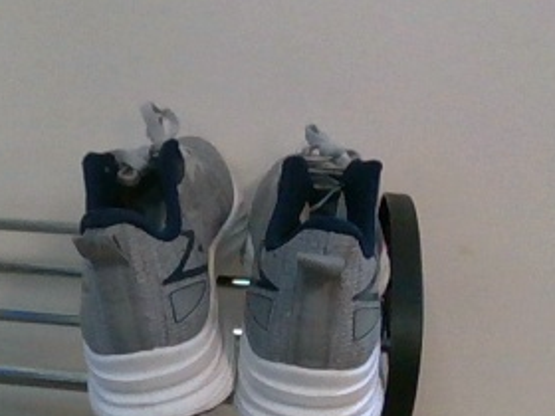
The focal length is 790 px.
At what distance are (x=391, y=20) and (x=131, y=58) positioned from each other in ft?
0.60

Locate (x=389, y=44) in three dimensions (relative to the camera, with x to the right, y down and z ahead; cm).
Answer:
(7.5, -11.1, 56.8)

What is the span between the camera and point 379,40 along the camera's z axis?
0.57 meters

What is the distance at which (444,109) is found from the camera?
0.59 meters

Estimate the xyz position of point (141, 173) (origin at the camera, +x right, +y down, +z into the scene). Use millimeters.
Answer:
(-71, -18, 409)

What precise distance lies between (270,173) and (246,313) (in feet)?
0.56

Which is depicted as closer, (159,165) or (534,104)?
(159,165)

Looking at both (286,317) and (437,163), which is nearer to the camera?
(286,317)

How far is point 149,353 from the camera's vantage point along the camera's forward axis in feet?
1.32

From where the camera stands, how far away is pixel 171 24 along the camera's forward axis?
0.56m

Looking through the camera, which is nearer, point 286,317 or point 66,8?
point 286,317

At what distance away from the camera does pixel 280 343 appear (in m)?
0.38

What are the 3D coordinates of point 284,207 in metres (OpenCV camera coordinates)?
(0.003, 0.000, 0.433)

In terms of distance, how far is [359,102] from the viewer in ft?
1.92

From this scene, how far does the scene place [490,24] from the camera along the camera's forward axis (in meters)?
0.56

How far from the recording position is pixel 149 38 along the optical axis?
1.864 feet

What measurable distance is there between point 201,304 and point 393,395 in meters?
0.12

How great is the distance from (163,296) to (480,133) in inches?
11.86

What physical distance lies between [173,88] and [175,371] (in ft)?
0.81

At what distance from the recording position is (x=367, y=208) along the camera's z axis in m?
0.42
